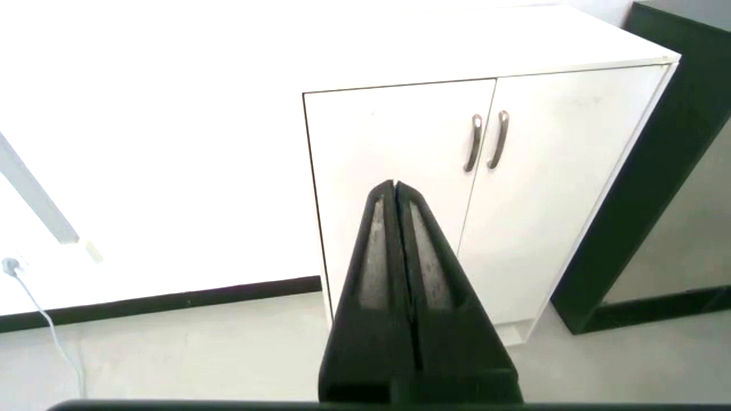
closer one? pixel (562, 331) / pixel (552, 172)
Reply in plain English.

I'd say pixel (552, 172).

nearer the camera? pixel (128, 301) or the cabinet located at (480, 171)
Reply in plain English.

The cabinet located at (480, 171) is in front.

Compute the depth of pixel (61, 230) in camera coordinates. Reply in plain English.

Somewhere near 0.857 meters.

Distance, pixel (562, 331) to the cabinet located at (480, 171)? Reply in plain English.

Roughly 0.744 meters in a straight line.

